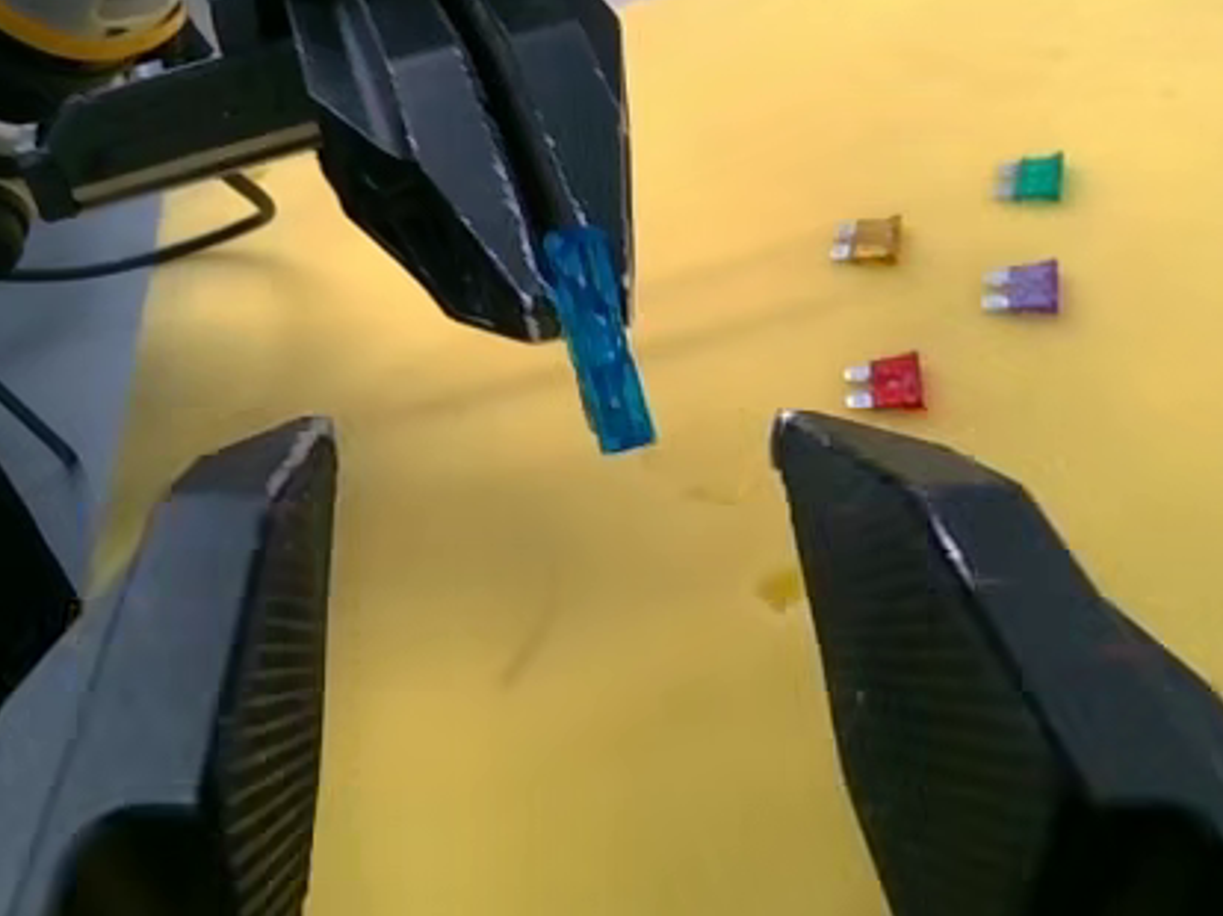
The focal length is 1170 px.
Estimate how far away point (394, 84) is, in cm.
12.4
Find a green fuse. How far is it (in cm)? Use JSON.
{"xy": [1035, 181], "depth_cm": 33.8}
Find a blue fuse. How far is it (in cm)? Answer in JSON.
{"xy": [583, 273], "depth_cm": 10.3}
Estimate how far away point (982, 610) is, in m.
0.07
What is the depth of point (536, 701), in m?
0.26
